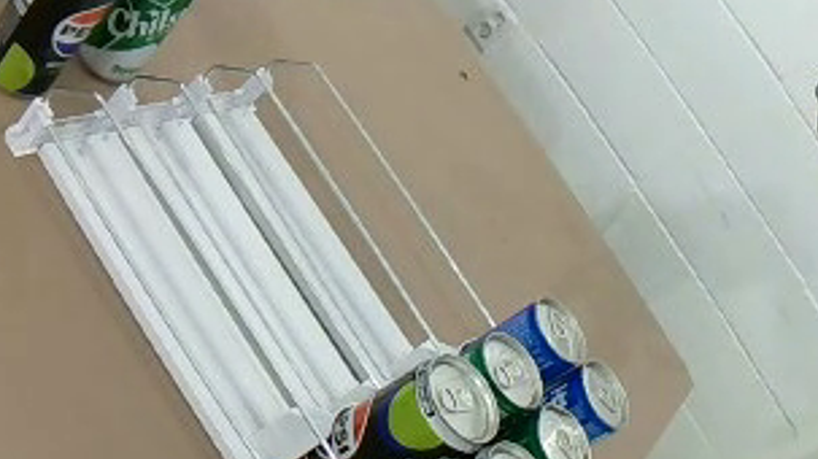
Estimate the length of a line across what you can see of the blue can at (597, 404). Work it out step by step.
Real span ≈ 4.7 cm
Opposite edges: (569, 376), (619, 426)
Apparent span = √((619 - 569)² + (426 - 376)²) = 71 px
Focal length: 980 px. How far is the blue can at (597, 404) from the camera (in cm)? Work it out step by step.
Depth = focal length × real span / apparent span = 980 × 4.7 / 71 = 64.9 cm
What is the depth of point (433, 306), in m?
0.811
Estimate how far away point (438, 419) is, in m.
0.498
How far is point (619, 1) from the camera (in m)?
2.008
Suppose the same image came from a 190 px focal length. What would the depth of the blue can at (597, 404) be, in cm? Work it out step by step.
Depth = focal length × real span / apparent span = 190 × 4.7 / 71 = 12.6 cm
